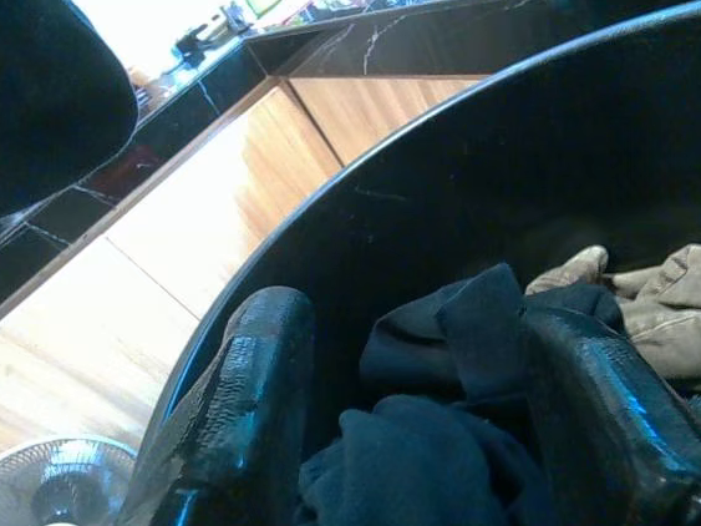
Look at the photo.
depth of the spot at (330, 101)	92.5 centimetres
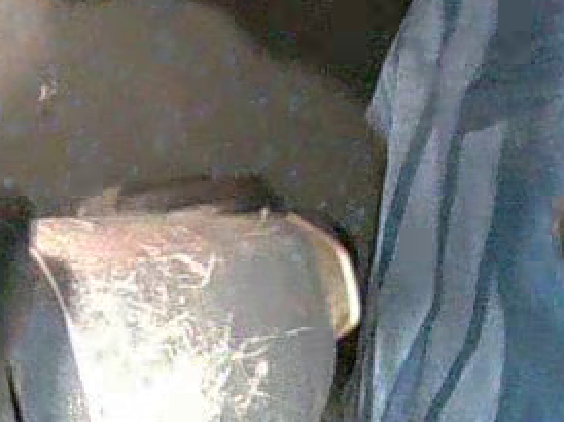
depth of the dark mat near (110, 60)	63.6 centimetres
